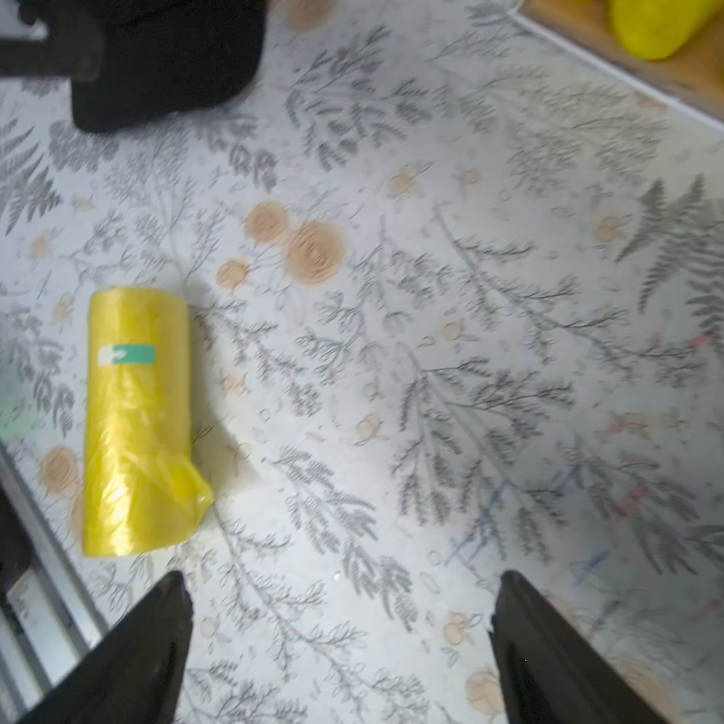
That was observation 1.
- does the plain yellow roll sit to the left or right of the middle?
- Right.
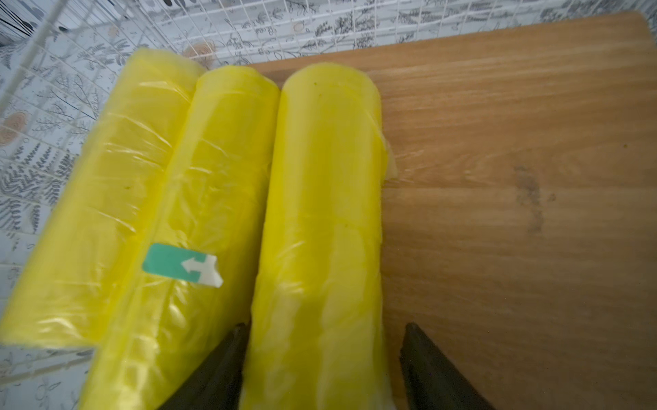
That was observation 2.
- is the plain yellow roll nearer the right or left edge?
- Left.
